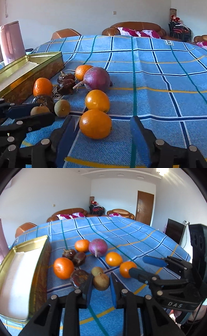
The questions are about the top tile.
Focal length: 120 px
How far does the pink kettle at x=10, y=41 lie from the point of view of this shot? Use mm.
411 mm.
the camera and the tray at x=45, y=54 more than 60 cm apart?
No.
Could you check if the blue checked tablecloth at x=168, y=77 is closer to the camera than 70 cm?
Yes.
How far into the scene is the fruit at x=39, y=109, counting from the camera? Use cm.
13.3 cm.
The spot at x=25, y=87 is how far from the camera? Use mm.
224 mm.
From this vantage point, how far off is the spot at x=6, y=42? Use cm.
37.2 cm.
